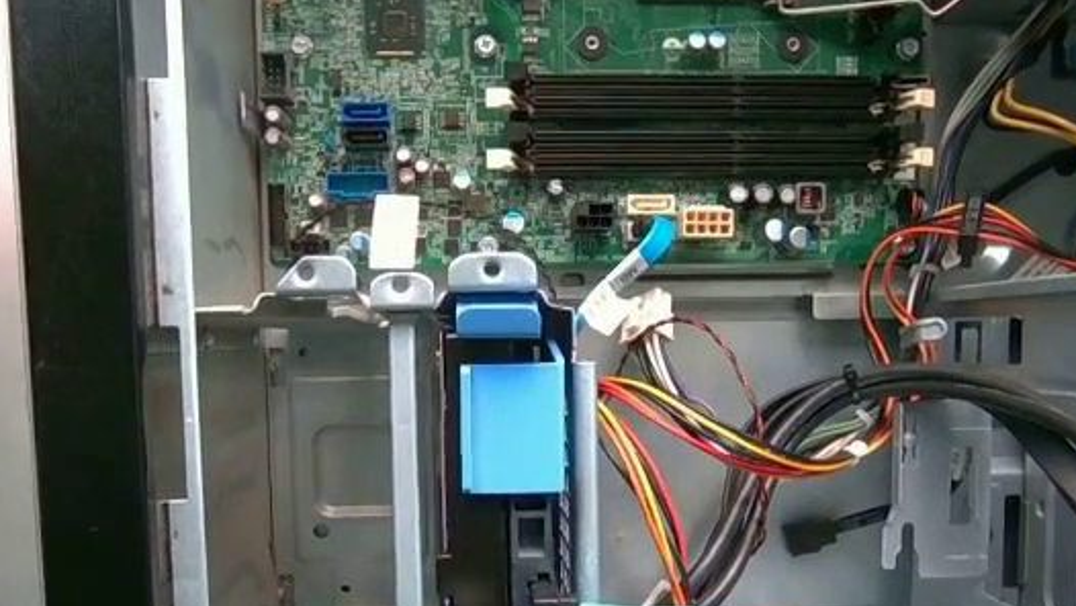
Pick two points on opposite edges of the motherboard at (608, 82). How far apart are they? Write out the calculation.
Actual size ≈ 23.5 cm
Endpoints: (262, 82), (921, 82)
Size in pixels = 921 - 262 = 659 px
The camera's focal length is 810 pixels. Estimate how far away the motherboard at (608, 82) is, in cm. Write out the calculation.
Distance from the camera = focal length × actual size / size in pixels = 810 × 23.5 / 659 = 28.9 cm
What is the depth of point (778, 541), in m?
0.326
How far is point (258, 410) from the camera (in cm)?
29.3
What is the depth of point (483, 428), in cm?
16.1
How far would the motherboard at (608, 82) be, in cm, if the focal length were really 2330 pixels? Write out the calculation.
Distance from the camera = focal length × actual size / size in pixels = 2330 × 23.5 / 659 = 83.1 cm
